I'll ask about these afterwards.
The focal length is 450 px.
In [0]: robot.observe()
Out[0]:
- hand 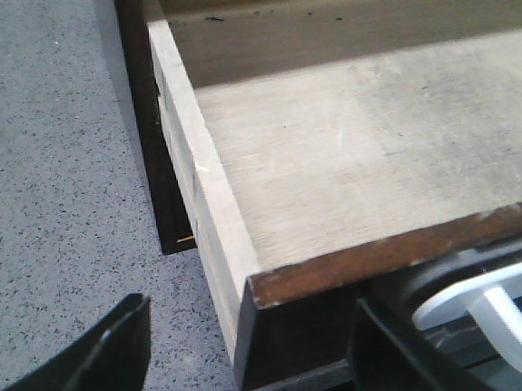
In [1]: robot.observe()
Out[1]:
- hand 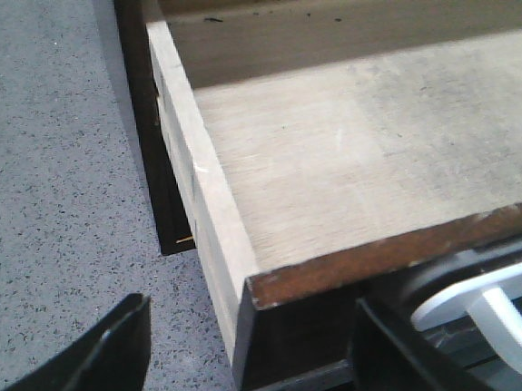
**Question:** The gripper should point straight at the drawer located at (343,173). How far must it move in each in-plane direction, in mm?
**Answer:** 49 mm to the right, 3 mm up

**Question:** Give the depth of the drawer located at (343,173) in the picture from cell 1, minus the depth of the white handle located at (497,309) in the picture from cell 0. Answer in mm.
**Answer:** 98 mm

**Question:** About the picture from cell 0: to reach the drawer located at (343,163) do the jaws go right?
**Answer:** yes

